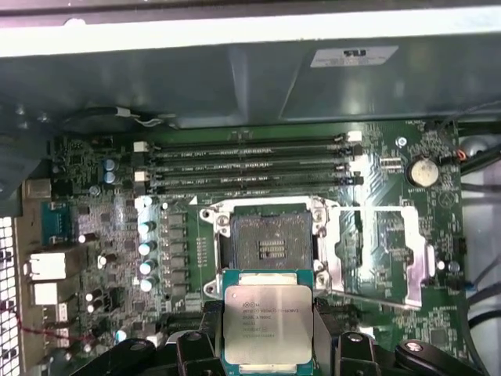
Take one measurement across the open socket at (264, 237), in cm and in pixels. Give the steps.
Real size ≈ 6.7 cm
Edges: (221, 237), (313, 237)
Size in pixels = 313 − 221 = 92 px
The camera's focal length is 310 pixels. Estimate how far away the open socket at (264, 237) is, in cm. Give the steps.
Distance from the camera = focal length × real size ÷ size in pixels = 310 × 6.7 ÷ 92 = 22.6 cm
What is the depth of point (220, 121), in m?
0.218
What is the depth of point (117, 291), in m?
0.229
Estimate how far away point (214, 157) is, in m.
0.227
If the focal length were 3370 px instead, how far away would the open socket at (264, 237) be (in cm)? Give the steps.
Distance from the camera = focal length × real size ÷ size in pixels = 3370 × 6.7 ÷ 92 = 245.4 cm
